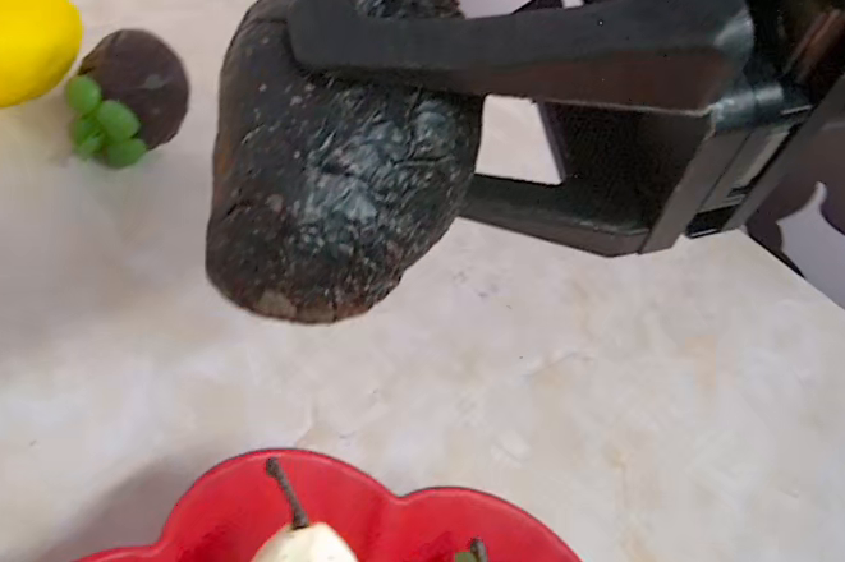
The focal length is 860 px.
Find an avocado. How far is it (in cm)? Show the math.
Position in the image: (341, 164)
Edges: (218, 86), (421, 254)
Size in pixels = sqrt((421 - 218)**2 + (254 - 86)**2) = 264 px
Physical size ~ 5.3 cm
Depth = focal length * physical size / size in pixels = 860 * 5.3 / 264 = 17.3 cm
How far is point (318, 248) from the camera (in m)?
0.164
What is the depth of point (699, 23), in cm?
14.1
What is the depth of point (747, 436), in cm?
47.3
